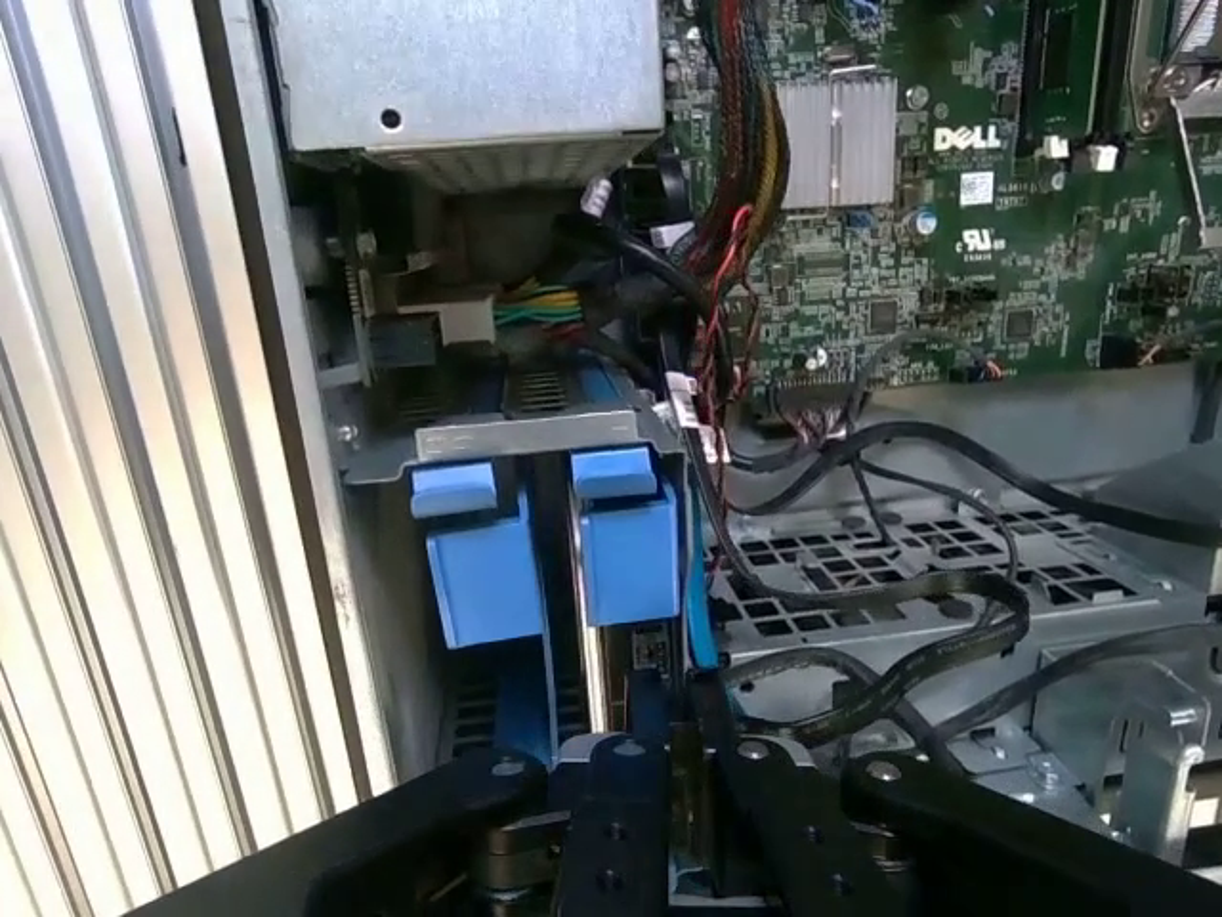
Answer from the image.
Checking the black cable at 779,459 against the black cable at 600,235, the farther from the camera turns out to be the black cable at 779,459.
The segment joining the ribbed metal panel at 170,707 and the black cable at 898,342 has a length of 337 millimetres.
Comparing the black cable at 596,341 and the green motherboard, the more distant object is the green motherboard.
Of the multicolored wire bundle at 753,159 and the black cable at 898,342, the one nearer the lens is the multicolored wire bundle.
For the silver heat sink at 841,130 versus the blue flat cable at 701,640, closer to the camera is the blue flat cable.
